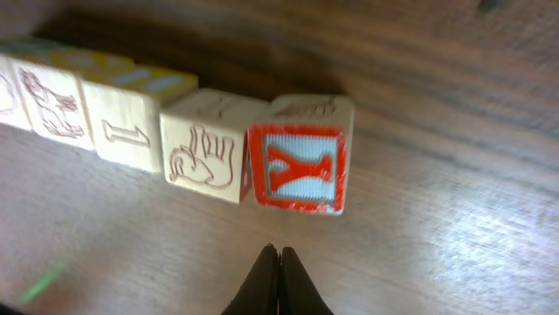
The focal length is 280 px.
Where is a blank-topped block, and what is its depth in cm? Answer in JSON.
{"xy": [206, 122], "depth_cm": 9.0}
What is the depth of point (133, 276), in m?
0.203
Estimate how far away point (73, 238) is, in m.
0.203
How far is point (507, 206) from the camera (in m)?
0.104
